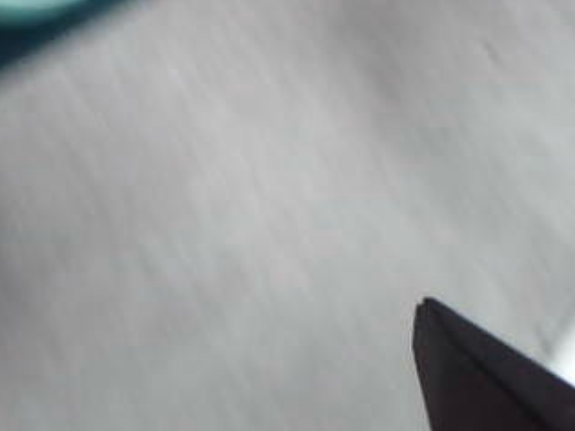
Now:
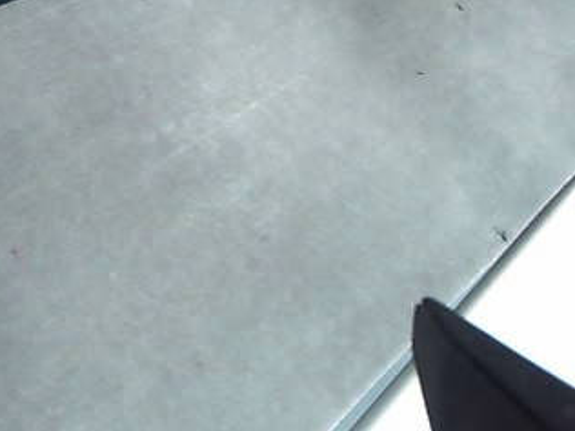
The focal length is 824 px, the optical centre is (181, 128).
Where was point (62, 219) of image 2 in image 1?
[25, 385]
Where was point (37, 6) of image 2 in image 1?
out of view
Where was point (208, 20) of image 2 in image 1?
[199, 98]
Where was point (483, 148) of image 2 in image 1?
[517, 225]
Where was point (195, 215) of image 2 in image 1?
[187, 358]
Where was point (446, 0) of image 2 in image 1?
[474, 41]
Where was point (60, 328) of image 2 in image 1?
out of view
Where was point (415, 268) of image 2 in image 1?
hidden
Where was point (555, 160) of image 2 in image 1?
out of view
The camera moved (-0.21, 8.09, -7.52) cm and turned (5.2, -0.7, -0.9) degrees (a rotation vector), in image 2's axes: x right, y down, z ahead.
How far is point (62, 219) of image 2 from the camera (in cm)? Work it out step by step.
Match in image 1: (25, 385)
Lens distortion: small
Without the rotation = (25, 385) rotated by (-5.2, 0.7, 0.9) degrees = (26, 466)
Shift in y = 466 - 219 = 247 px
Pixels from centre = 466 - 128 = 338 px
Depth = (focal length · move down - pixels from centre · move ahead) / shift = (824 · 8.09 - 338 · (-7.52)) / 247 = (6666.16 - (-2541.76)) / 247 = 9207.92 / 247 = 37.3 cm
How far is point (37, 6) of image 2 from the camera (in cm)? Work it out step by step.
Match in image 1: out of view, so can't triangulate
Depth by eye ≈ 41.8 cm
